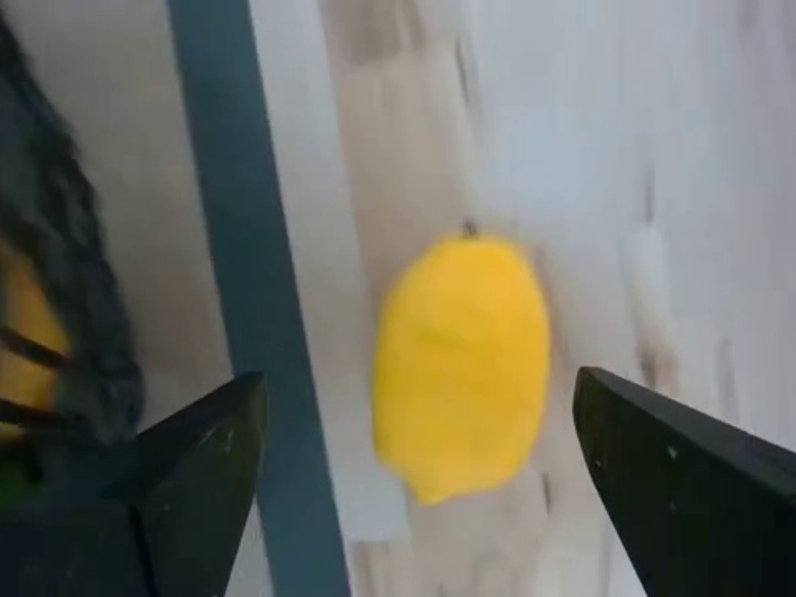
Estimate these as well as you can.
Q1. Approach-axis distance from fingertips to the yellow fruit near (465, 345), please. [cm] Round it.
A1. ~2 centimetres

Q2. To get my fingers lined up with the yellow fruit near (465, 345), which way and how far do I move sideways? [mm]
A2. Right: 12 millimetres

